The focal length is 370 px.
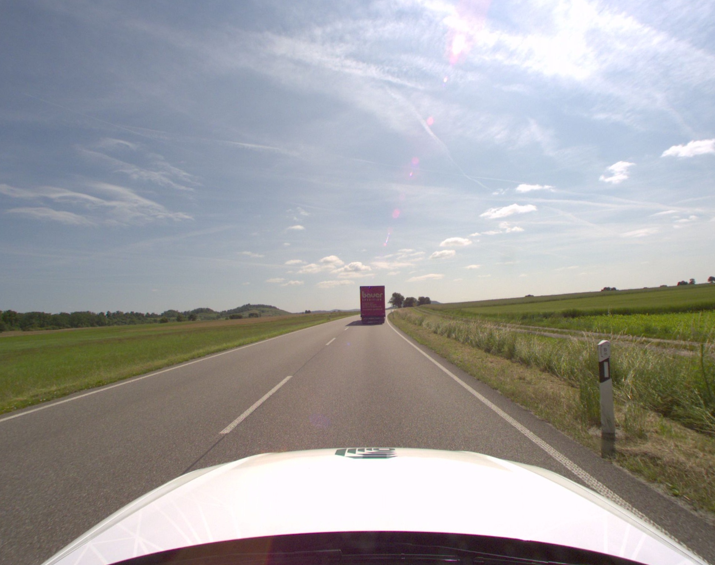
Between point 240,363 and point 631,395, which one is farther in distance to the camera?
point 240,363

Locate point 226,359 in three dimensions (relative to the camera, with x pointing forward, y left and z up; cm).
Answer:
(1206, 434, -254)

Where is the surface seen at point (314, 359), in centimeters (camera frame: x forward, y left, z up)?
(1125, 134, -238)

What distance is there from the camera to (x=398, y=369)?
9.25 meters

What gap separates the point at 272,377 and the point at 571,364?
21.5 feet

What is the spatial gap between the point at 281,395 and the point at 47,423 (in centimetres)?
338

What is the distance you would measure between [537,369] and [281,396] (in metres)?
6.16

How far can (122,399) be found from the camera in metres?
6.66

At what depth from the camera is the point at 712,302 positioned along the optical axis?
2713 centimetres

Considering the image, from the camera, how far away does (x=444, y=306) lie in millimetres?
72933

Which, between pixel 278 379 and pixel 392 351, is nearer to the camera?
pixel 278 379

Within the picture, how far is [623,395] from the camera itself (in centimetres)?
592

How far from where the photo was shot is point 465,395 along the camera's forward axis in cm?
632

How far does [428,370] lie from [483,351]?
4.89 m

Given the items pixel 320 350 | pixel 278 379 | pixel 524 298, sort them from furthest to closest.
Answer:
pixel 524 298 > pixel 320 350 > pixel 278 379

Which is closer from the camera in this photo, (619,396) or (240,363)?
(619,396)

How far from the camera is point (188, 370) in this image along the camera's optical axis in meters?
9.92

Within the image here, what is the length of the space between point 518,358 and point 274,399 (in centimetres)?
739

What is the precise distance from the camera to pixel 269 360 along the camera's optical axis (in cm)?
1127

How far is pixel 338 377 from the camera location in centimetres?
818

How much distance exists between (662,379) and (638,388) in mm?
409

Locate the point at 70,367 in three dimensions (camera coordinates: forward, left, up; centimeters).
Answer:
(2028, 1597, -470)

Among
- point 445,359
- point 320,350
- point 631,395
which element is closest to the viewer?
point 631,395
